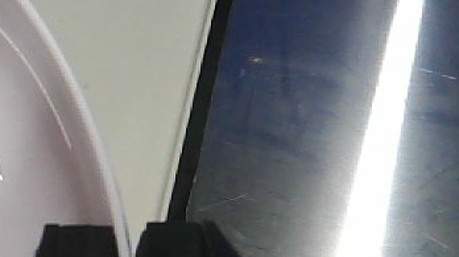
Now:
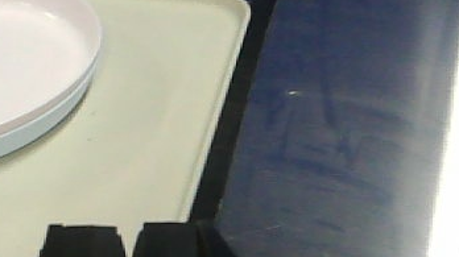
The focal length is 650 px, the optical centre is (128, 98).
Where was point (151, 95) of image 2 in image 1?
[134, 66]
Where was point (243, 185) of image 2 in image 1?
[212, 158]
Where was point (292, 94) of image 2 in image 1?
[255, 61]
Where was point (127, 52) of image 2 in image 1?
[111, 15]
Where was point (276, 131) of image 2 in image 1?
[240, 102]
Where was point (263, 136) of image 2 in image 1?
[229, 108]
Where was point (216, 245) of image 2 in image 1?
on the gripper
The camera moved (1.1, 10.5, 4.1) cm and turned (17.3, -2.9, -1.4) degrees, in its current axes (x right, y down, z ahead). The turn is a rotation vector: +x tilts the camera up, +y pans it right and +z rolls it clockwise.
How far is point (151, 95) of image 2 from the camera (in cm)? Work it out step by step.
Match in image 1: (134, 66)
Lens distortion: small
Without the rotation = (134, 66) rotated by (-17.3, 2.9, 1.4) degrees = (166, 267)
Disparity in y = 267 − 95 = 172 px
Pixels from centre = 267 − 98 = 169 px
Depth = (focal length × move down − pixels from centre × move ahead) ÷ disparity = (650 × 10.5 − 169 × 4.1) ÷ 172 = (6825 − 692.9) ÷ 172 = 6132.1 ÷ 172 = 35.7 cm
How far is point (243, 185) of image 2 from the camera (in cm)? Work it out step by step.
Match in image 1: (212, 158)
Lens distortion: small
Without the rotation = (212, 158) rotated by (-17.3, 2.9, 1.4) degrees = (250, 372)
Disparity in y = 372 − 185 = 187 px
Pixels from centre = 372 − 98 = 274 px
Depth = (focal length × move down − pixels from centre × move ahead) ÷ disparity = (650 × 10.5 − 274 × 4.1) ÷ 187 = (6825 − 1123.4) ÷ 187 = 5701.6 ÷ 187 = 30.5 cm
